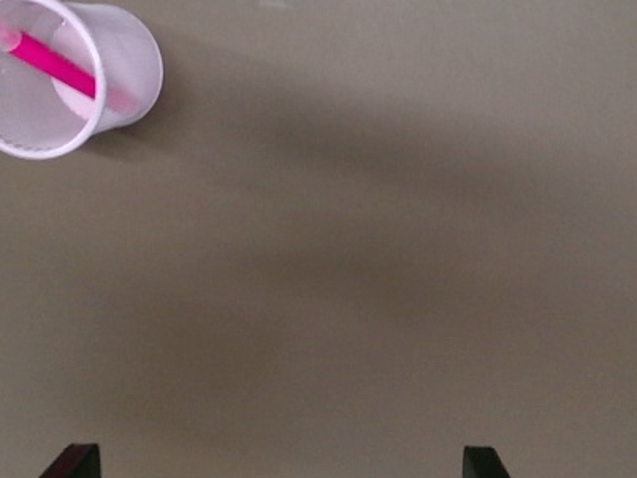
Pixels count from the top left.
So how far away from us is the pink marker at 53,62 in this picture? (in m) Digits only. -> 0.342
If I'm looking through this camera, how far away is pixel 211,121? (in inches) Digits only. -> 16.5
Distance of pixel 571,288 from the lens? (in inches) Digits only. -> 16.9
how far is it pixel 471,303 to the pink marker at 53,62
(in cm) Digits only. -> 31.4
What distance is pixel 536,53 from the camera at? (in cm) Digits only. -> 38.1
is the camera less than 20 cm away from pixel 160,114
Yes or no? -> No
